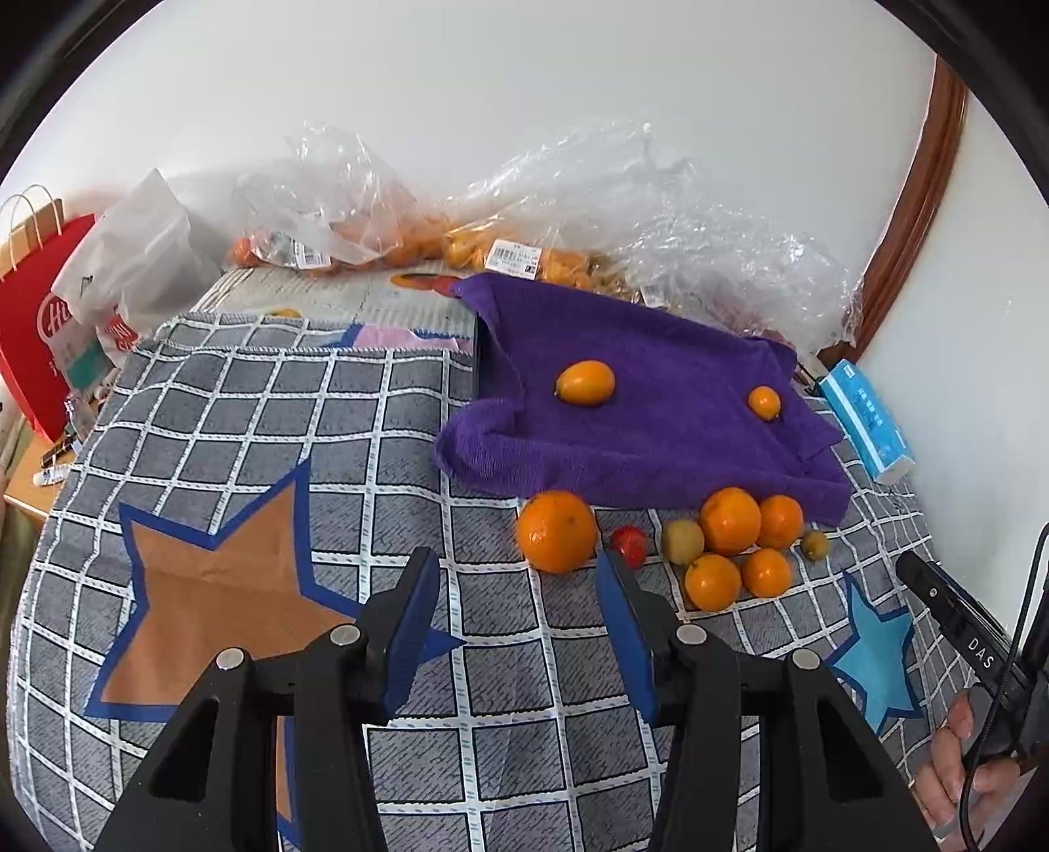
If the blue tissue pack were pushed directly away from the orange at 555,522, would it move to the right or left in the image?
right
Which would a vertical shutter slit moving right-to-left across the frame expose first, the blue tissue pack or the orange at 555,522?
the blue tissue pack
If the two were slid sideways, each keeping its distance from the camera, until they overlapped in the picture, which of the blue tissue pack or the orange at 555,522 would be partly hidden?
the blue tissue pack
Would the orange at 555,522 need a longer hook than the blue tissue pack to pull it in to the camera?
no
